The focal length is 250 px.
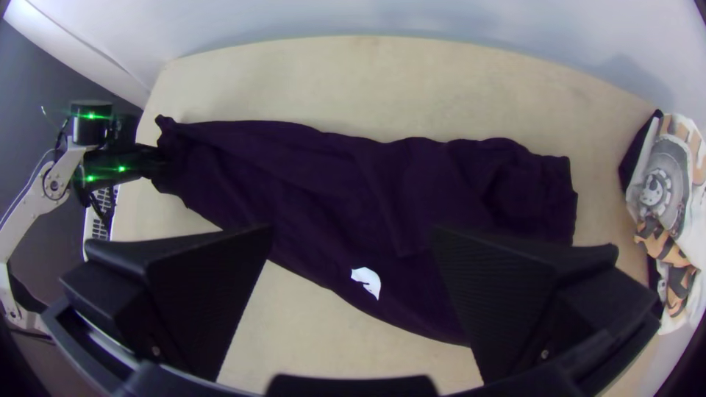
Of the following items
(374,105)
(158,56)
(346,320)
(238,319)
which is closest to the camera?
(238,319)

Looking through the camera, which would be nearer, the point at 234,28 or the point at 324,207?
the point at 324,207

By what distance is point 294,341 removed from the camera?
243 mm

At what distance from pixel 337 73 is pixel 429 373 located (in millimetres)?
381

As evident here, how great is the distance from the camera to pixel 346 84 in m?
0.312

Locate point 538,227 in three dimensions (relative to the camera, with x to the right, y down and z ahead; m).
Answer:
(0.180, 0.057, 0.193)

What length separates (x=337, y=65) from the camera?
324 millimetres

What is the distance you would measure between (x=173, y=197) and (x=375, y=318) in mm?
380

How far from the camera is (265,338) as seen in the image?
25.3 centimetres

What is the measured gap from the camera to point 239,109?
1.175 ft

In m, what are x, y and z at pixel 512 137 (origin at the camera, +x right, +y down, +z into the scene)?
(0.174, -0.035, 0.236)

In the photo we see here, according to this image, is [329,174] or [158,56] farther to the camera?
[158,56]

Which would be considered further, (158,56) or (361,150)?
(158,56)

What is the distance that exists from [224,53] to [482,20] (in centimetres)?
46.2

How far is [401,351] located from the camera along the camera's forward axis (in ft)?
0.690

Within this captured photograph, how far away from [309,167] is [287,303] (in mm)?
162

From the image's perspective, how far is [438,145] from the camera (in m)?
0.237

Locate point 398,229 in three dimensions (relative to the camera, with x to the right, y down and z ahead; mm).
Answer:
(40, 55, 222)

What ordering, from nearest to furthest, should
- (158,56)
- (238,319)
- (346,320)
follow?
(238,319) → (346,320) → (158,56)

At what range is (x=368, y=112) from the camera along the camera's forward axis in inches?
11.51

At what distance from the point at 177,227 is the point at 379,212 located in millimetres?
340

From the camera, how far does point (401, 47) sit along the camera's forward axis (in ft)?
1.000

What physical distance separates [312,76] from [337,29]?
11.2cm
